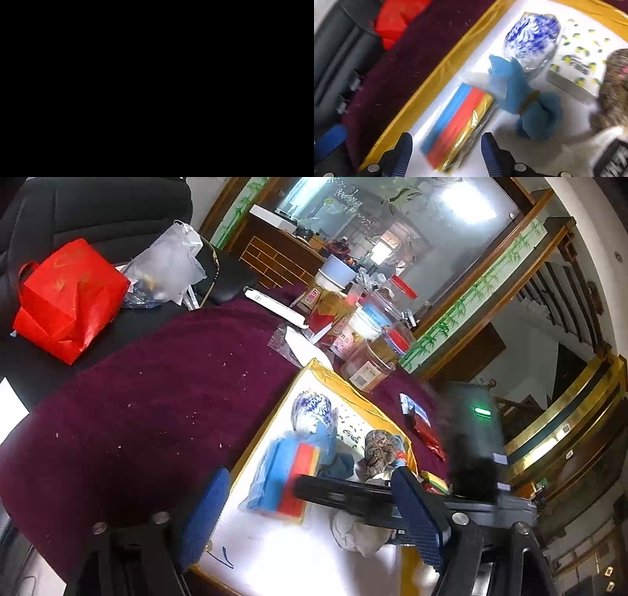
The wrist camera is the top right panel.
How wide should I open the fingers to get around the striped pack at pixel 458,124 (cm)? Roughly 3.8 cm.
